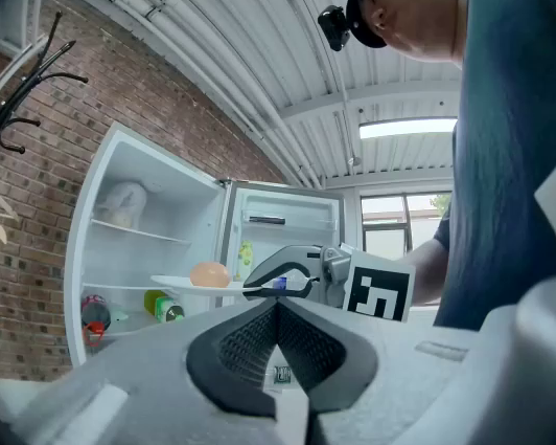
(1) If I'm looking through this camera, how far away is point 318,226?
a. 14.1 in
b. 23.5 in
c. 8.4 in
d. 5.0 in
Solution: b
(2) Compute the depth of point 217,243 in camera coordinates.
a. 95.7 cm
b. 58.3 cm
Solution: b
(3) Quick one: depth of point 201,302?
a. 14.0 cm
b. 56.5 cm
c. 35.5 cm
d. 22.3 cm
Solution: b
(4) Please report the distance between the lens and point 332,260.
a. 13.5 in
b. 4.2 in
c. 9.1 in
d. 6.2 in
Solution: d
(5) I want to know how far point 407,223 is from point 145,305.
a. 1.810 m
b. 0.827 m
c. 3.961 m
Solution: c
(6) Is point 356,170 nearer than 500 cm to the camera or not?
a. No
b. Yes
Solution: b
